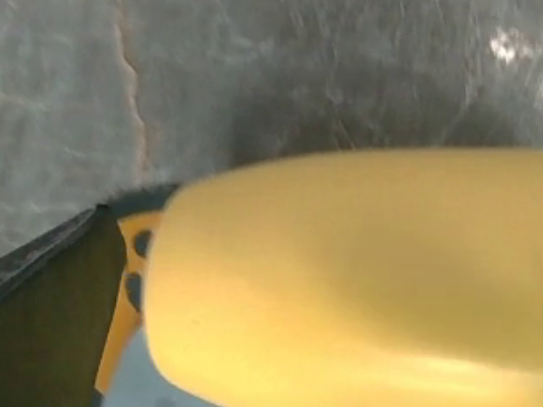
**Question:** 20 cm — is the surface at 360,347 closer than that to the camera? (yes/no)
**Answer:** Yes

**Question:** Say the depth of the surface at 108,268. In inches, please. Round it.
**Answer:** Approximately 6 in

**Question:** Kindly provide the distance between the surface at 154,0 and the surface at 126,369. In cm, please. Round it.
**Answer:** Approximately 13 cm

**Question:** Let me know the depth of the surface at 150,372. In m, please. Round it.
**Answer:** Approximately 0.27 m

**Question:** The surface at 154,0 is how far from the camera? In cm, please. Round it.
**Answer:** Approximately 25 cm

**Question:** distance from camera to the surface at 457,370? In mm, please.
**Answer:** Approximately 166 mm

